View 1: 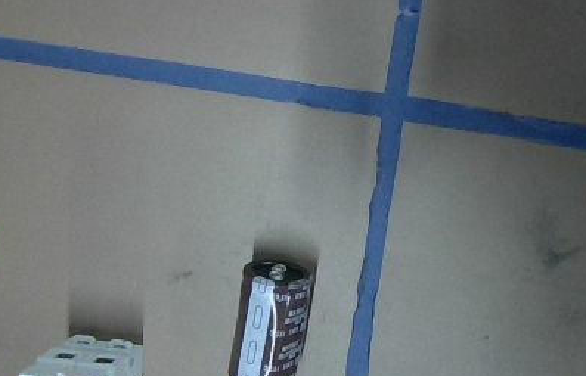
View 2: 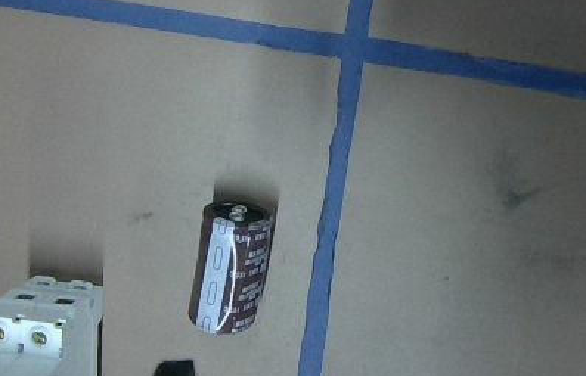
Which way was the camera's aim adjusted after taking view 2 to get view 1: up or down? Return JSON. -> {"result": "up"}
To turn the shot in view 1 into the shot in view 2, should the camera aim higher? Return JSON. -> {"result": "no"}
